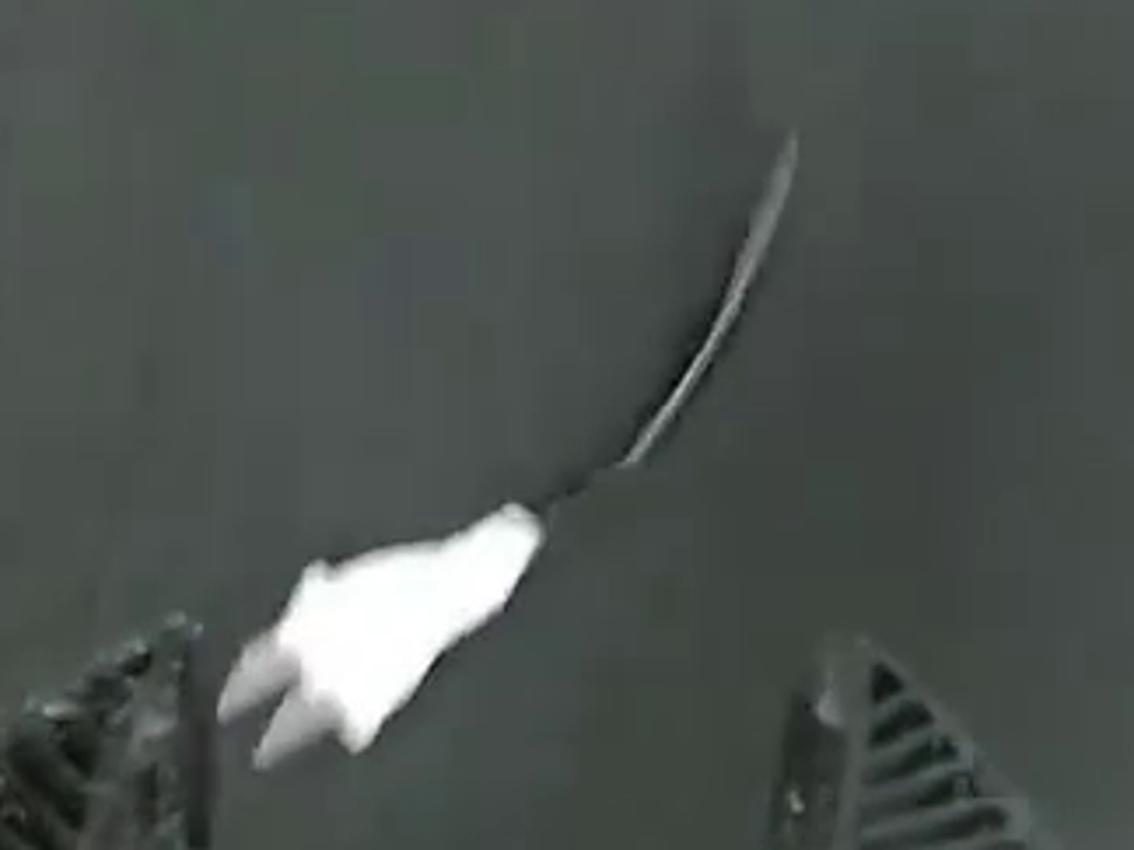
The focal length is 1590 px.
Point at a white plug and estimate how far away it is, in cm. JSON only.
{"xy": [369, 620], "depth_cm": 26.9}
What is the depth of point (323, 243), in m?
0.263
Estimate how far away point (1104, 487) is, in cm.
29.7
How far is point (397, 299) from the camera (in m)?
0.267
